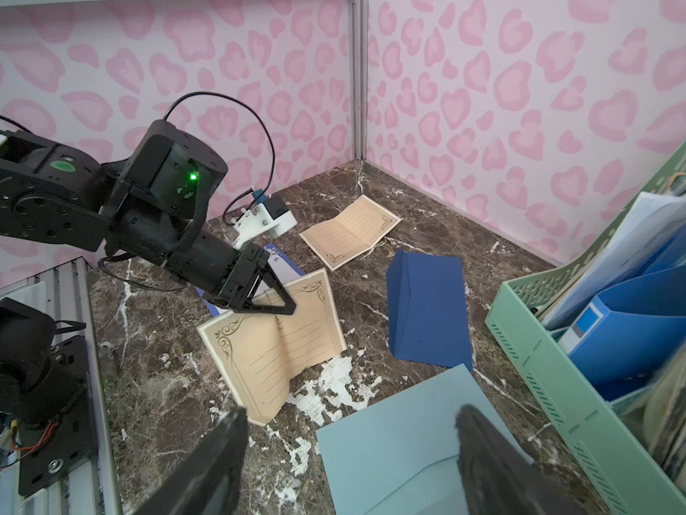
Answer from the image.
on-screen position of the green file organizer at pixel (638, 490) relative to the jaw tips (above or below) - Below.
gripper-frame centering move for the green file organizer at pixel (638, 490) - Right by 267 millimetres; down by 212 millimetres.
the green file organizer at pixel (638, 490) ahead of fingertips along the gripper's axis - 89 millimetres.
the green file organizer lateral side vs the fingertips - Right.
